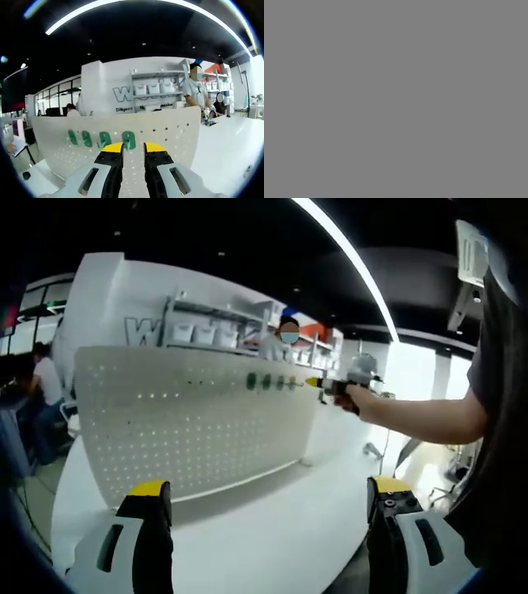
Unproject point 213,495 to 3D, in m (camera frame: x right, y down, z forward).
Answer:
(-0.147, 0.264, 0.415)

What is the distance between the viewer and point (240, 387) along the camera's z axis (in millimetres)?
408

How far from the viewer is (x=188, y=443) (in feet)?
1.150

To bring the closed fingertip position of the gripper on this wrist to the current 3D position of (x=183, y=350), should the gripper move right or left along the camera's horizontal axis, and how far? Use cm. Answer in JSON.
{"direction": "left", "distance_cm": 15.5}

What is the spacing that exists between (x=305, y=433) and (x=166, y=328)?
1.941 metres

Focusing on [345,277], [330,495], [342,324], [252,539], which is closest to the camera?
[252,539]

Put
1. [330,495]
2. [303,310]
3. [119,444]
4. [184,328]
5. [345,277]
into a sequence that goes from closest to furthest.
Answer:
[119,444], [330,495], [184,328], [345,277], [303,310]

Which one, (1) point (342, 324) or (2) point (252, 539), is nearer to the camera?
(2) point (252, 539)

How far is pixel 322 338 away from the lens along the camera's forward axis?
4.612 metres

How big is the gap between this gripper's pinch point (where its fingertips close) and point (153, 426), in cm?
27.5

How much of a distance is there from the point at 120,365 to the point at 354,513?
66.5 cm

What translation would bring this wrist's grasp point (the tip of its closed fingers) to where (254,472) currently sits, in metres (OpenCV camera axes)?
(-0.036, 0.183, 0.397)

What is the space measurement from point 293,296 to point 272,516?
147.51 inches

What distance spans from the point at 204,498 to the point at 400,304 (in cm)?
415.1

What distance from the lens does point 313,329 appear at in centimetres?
442.2

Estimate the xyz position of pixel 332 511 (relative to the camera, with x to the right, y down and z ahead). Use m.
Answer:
(0.186, 0.319, 0.398)

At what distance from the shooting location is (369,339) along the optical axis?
498.1 centimetres

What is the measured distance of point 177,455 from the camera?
1.108ft

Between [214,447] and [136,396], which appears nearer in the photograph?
[136,396]

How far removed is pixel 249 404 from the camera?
1.445ft

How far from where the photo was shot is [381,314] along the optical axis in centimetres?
319.5

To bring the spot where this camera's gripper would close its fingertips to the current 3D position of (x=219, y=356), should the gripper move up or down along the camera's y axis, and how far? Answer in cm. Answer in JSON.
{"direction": "up", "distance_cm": 14.0}

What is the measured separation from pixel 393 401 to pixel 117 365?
0.522 meters

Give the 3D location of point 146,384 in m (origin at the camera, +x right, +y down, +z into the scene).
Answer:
(-0.220, -0.027, 0.264)

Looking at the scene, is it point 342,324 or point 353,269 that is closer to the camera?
point 353,269

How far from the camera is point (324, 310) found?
3.704 metres

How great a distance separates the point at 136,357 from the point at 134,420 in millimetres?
117
